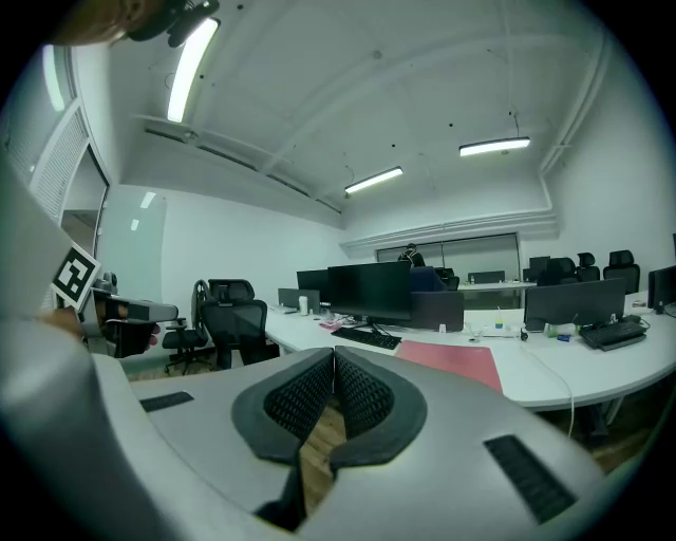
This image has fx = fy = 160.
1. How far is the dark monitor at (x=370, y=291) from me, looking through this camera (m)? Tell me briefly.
Seen from the camera, the dark monitor at (x=370, y=291) lies at a depth of 1.02 meters.
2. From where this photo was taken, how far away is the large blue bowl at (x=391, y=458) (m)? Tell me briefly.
I can't find the large blue bowl in this picture.
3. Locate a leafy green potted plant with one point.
I can't tell, because I don't see any leafy green potted plant.
